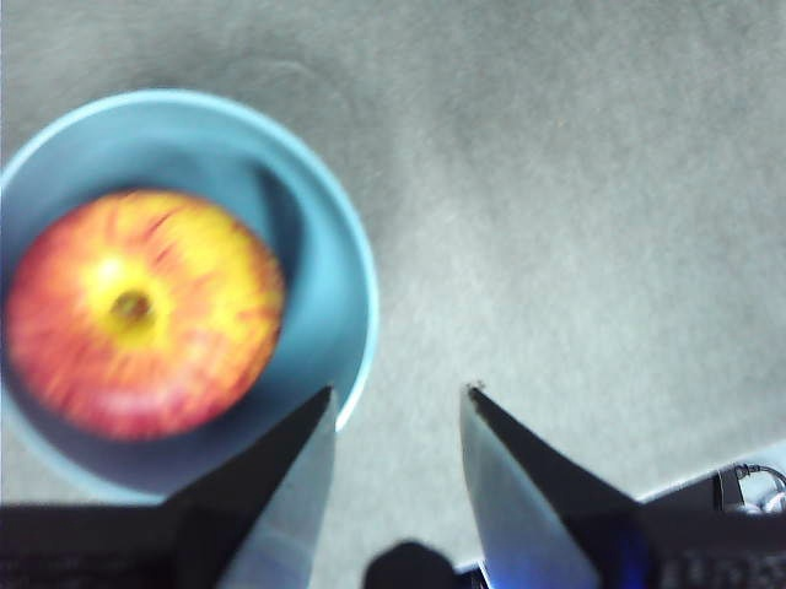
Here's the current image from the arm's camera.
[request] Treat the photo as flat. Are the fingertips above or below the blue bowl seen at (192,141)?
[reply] In the photo, the fingertips are below the blue bowl seen at (192,141).
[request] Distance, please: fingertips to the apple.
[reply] From the fingertips, the distance to the apple comes to 7.8 centimetres.
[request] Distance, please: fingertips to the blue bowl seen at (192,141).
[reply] From the fingertips, the distance to the blue bowl comes to 11.5 centimetres.
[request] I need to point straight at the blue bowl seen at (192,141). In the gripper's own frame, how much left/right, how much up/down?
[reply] The alignment correction needed for the blue bowl seen at (192,141) in the tool frame is 7.0 centimetres to the left and 5.2 centimetres up.
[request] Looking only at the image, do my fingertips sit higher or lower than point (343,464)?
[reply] The fingertips are higher in the image.
